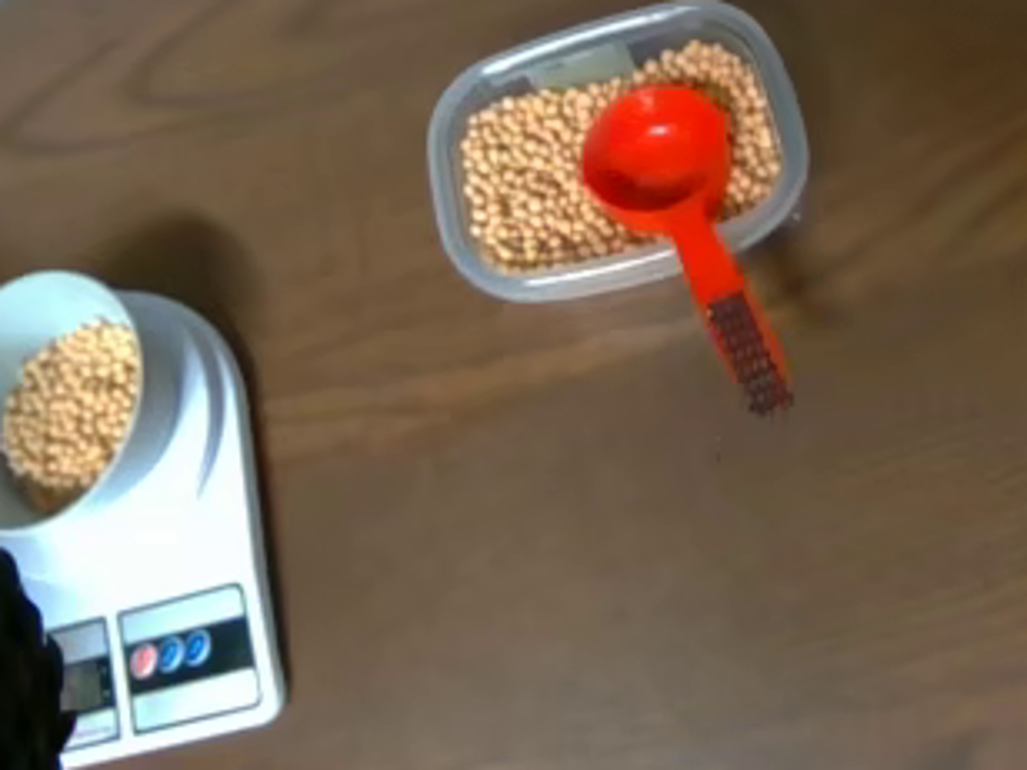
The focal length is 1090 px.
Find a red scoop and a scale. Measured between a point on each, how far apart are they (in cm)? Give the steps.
Red scoop: at (658, 155), depth: about 47.8 cm
Scale: at (145, 565), depth: about 51.3 cm
Gap across the image: about 30.8 cm
Depth gap = 51.3 - 47.8 = 3.5 cm
Total distance = sqrt(gap across the image^2 + depth gap^2) = sqrt(30.8^2 + 3.5^2) = 31.0 cm
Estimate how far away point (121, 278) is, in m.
0.598
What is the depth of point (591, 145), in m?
0.477
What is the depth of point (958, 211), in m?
0.489
